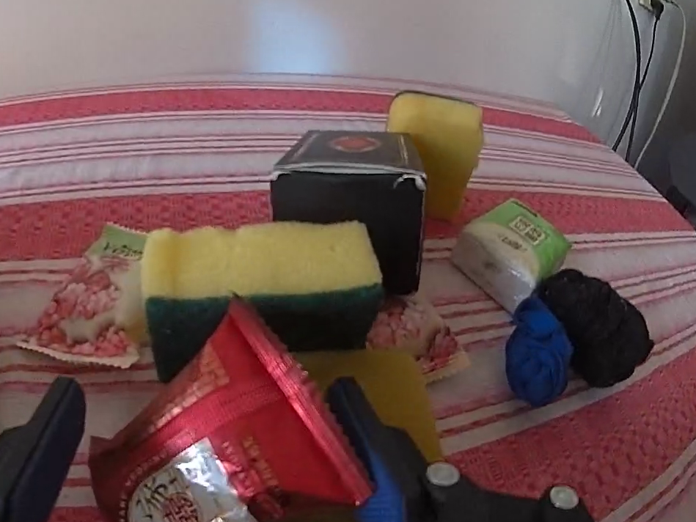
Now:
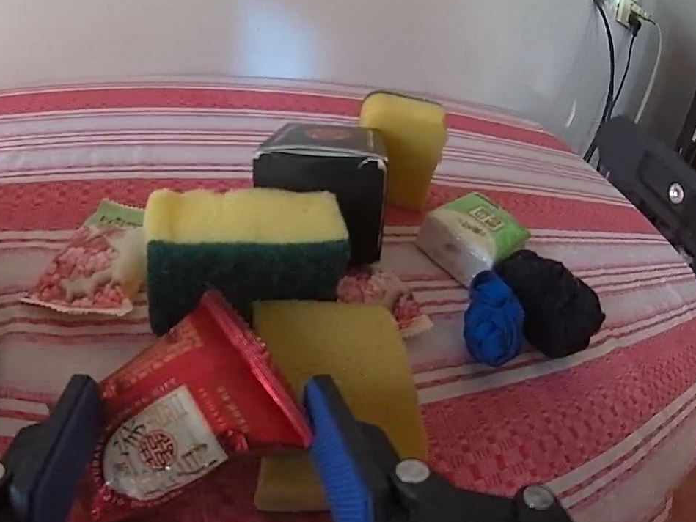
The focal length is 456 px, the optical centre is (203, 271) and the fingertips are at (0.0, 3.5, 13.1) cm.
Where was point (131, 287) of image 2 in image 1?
[136, 332]
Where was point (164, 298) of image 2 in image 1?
[170, 353]
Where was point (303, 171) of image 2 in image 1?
[329, 192]
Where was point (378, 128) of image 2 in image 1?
[409, 133]
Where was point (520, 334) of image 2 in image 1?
[567, 369]
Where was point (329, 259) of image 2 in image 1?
[360, 310]
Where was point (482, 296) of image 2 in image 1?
[527, 327]
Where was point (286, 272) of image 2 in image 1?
[310, 326]
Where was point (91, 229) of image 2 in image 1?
[93, 261]
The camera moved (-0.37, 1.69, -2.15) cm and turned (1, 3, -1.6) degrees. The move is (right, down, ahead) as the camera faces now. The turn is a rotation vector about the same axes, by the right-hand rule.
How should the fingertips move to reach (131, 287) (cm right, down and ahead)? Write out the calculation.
Match in image 1: (136, 332)
Lens distortion: small
Corrected for the turn = (136, 332) rotated by (-1, -3, 1.6) degrees = (109, 338)
Parallax in y = 338 - 287 = 51 px
Pixels from centre = 338 - 271 = 67 px
Depth = (focal length * move down - pixels from centre * move ahead) / parallax = (456 * 1.69 - 67 * (-2.15)) / 51 = (770.64 - (-144.05)) / 51 = 914.69 / 51 = 17.9 cm
Right of the camera = (x - centre x) * depth / focal length = (131 - 203) * 17.9 / 456 = -2.8 cm
Down from the camera = (y - centre y) * depth / focal length = (287 - 271) * 17.9 / 456 = 0.6 cm
From the fingertips = (right, down, depth) - fingertips = (-2.8, 0.6, 17.9) - (0.0, 3.5, 13.1) = (-2.8, -2.9, 4.8) cm
Between the fingers? no
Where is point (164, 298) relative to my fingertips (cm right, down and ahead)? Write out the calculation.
Match in image 1: (170, 353)
Lens distortion: small
Corrected for the turn = (170, 353) rotated by (-1, -3, 1.6) degrees = (143, 360)
Parallax in y = 360 - 298 = 62 px
Pixels from centre = 360 - 271 = 89 px
Depth = (focal length * move down - pixels from centre * move ahead) / parallax = (456 * 1.69 - 89 * (-2.15)) / 62 = (770.64 - (-191.35)) / 62 = 961.99 / 62 = 15.5 cm
Right of the camera = (x - centre x) * depth / focal length = (164 - 203) * 15.5 / 456 = -1.3 cm
Down from the camera = (y - centre y) * depth / focal length = (298 - 271) * 15.5 / 456 = 0.9 cm
From the fingertips = (right, down, depth) - fingertips = (-1.3, 0.9, 15.5) - (0.0, 3.5, 13.1) = (-1.3, -2.6, 2.4) cm
Between the fingers? no
